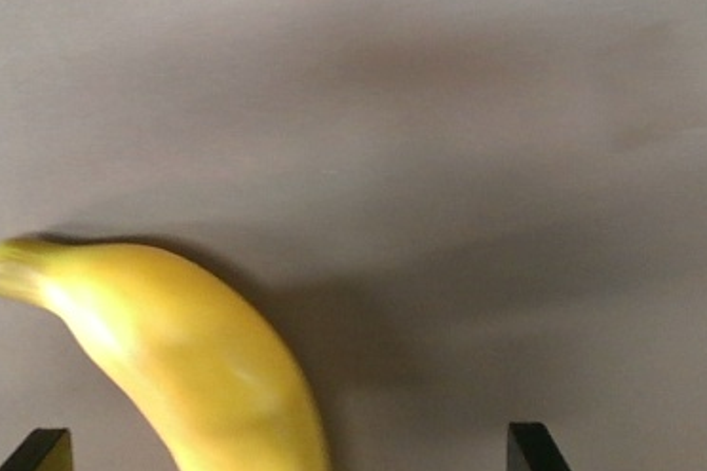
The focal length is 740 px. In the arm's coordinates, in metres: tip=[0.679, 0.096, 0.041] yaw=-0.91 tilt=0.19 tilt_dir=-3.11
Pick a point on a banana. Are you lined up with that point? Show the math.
Banana: at (204, 422)
Spot straight below the gripper: (326, 328)
Gap right in the image ≈ -0.029 m
Gap up in the image ≈ -0.013 m
Image right, in the arm's axes = (cos(yaw), sin(yaw)) = (cos(-0.91), sin(-0.91)) = (0.614, -0.790)
Image up, in the arm's axes = (-sin(yaw), cos(yaw)) = (0.790, 0.614)
Move = gap right * image right + gap up * image up = -0.029 * (0.614, -0.790) + (-0.013) * (0.790, 0.614) = (-0.028, 0.015) m
Target = tip + move = (0.679, 0.096) + (-0.028, 0.015) = (0.651, 0.111) m
Distance to move = sqrt((-0.028)^2 + 0.015^2) = 0.032 m
Lined up (within 0.02 m)? 0.032 >= 0.02, so no
